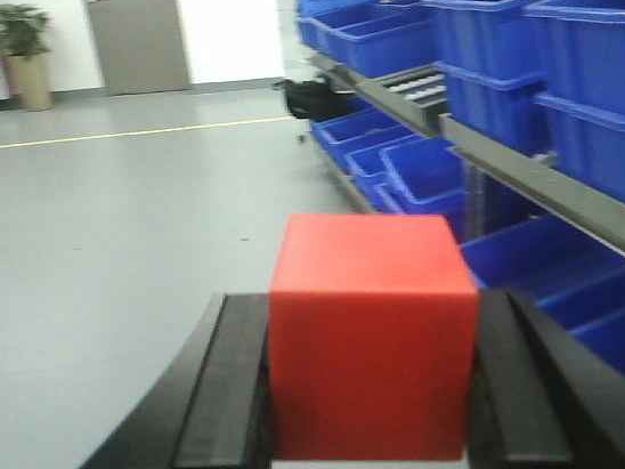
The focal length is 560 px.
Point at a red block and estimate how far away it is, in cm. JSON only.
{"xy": [373, 298], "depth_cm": 8.7}
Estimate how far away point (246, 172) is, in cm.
422.6
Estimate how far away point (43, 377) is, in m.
2.195
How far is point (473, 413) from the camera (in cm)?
9.5
